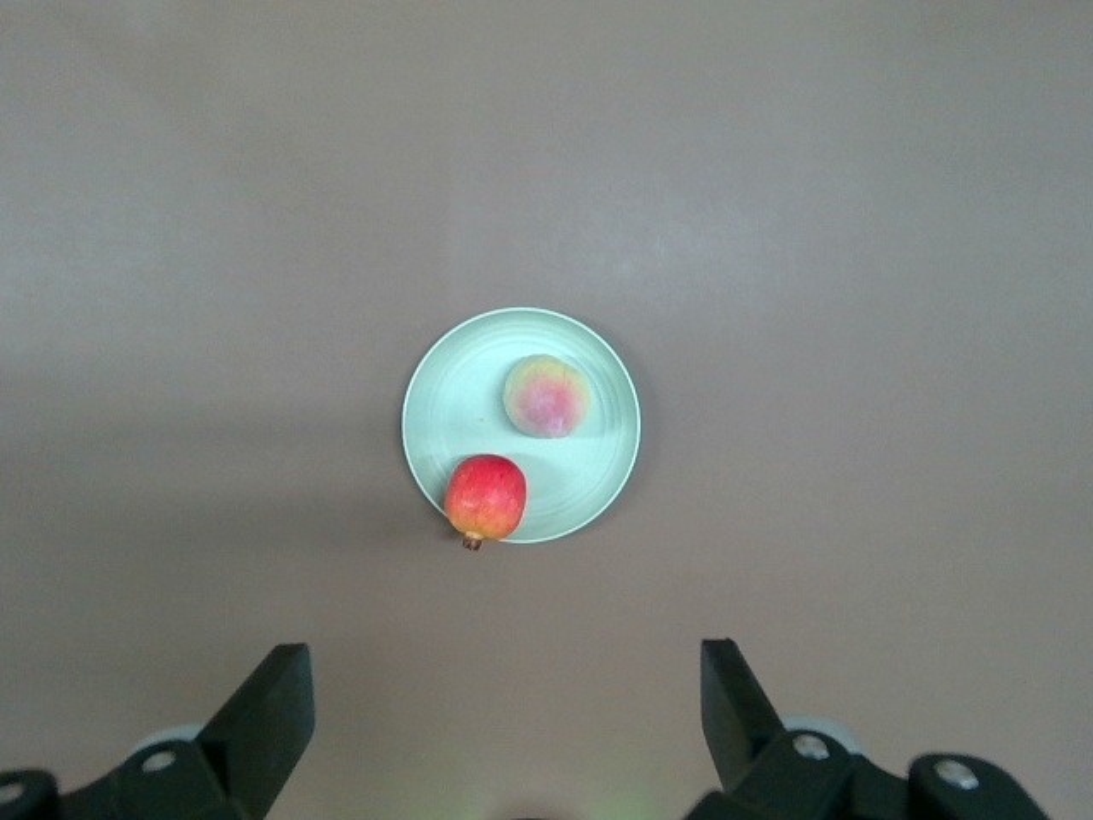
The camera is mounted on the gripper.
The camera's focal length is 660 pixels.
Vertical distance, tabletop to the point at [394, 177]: 0.0cm
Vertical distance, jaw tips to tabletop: 48.8cm
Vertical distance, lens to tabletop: 64.2cm
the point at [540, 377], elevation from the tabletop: 4.8cm
